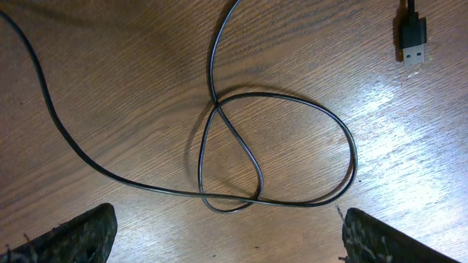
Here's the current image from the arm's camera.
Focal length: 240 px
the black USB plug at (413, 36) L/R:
right
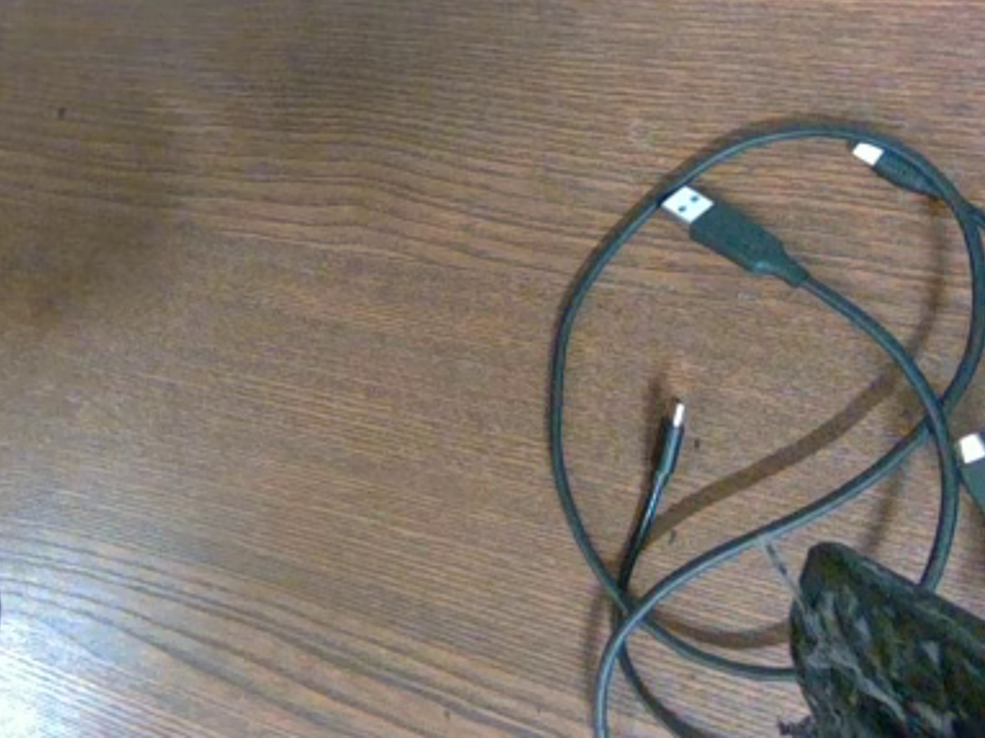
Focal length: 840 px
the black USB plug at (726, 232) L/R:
right
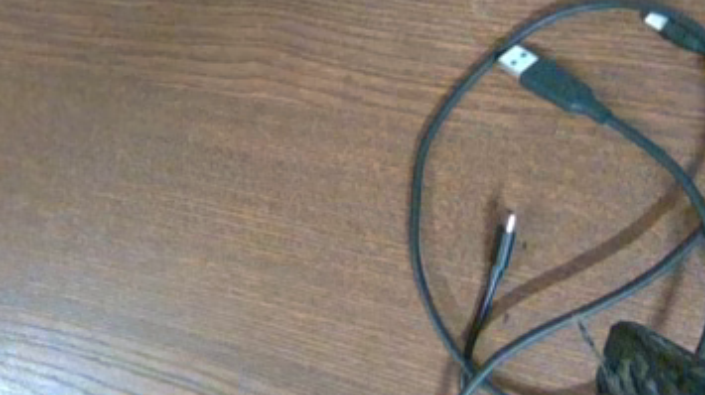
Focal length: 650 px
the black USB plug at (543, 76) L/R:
right
